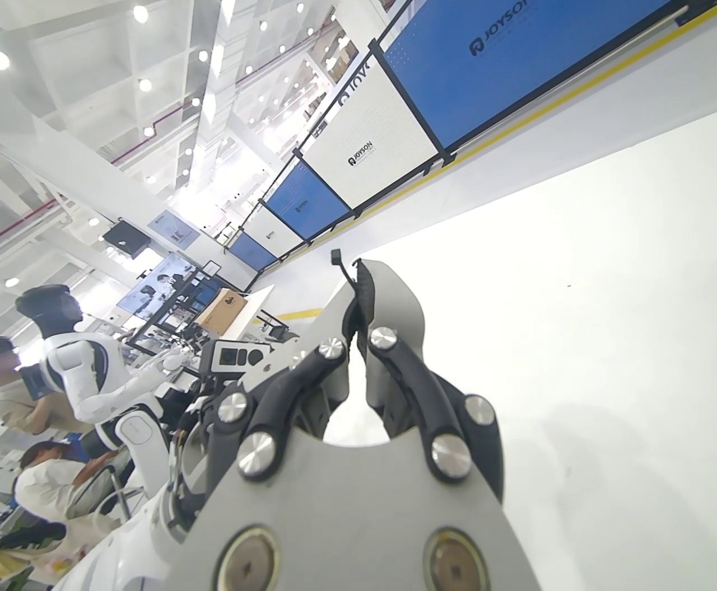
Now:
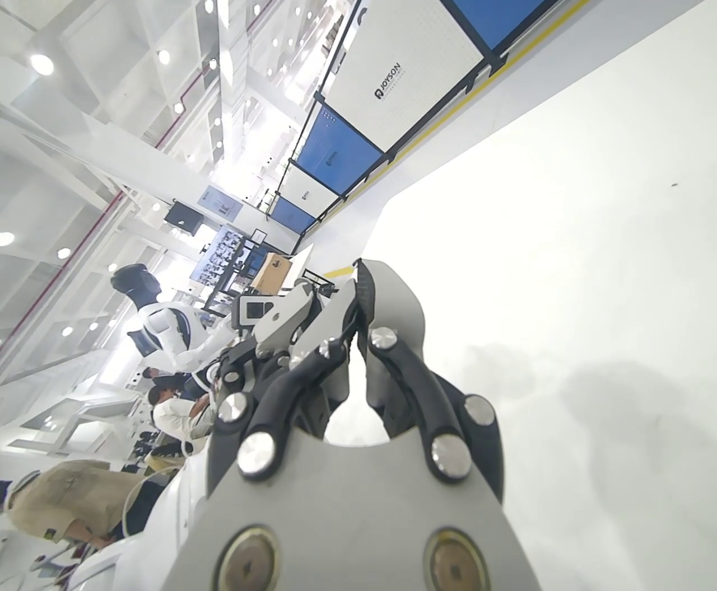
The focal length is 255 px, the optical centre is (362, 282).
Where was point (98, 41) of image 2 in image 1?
[75, 55]
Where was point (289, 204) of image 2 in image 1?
[252, 241]
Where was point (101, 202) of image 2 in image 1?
[23, 207]
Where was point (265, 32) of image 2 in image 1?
[253, 88]
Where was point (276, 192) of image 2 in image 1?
[240, 228]
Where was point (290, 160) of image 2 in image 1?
[260, 200]
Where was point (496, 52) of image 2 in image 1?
[448, 150]
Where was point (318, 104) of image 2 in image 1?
[296, 158]
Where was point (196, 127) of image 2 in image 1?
[164, 152]
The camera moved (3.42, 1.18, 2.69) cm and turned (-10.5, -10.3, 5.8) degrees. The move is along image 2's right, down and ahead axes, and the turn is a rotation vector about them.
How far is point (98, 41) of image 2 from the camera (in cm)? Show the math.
Same point in image 1: (75, 55)
Lens distortion: too large to triangulate
Depth ≈ 349.7 cm
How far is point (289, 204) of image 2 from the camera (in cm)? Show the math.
Same point in image 1: (252, 241)
Lens distortion: small
Corrected for the turn = (252, 241) rotated by (10.5, 10.3, -5.8) degrees = (294, 204)
Disparity in x = 294 − 289 = 5 px, too small to triangulate
Depth ≈ 472.3 cm
